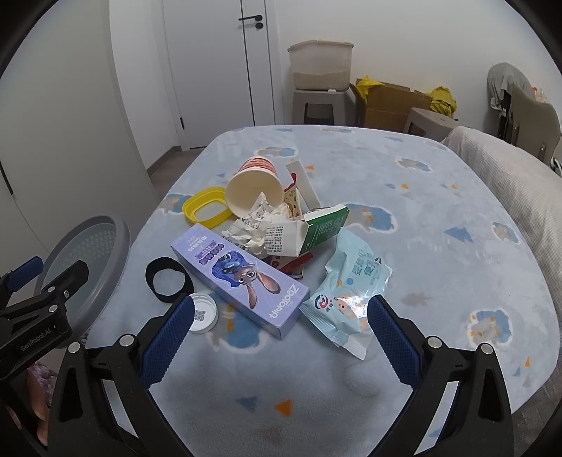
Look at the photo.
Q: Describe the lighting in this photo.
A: Bright and even
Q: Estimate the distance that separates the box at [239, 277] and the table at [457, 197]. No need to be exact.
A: About 398 millimetres.
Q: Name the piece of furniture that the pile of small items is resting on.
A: A table
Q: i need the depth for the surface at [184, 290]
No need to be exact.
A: About 195 millimetres.
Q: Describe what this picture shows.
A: A black gripper reaches over a table with a patterned cover, where a long box with a cartoon rabbit on it, rolls of tape, crumpled packaging and other small items are piled together, with chairs and a cardboard box in the background.
